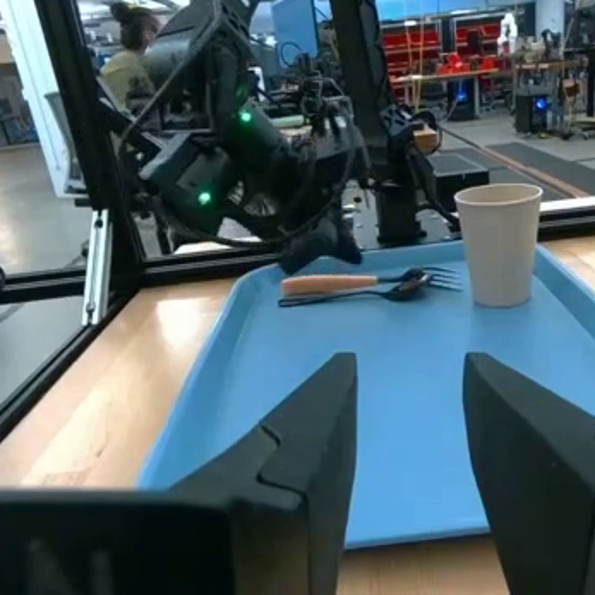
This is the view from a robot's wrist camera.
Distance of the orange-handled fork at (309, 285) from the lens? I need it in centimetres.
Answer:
About 61.0 centimetres
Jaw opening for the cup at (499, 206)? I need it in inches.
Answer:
About 2.4 inches
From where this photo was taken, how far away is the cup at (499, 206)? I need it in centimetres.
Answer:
About 48.9 centimetres
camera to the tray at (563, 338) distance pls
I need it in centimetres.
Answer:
About 45.9 centimetres
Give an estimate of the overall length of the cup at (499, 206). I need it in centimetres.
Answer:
About 11.8 centimetres
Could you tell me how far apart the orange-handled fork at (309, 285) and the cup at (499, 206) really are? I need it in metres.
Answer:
About 0.226 metres
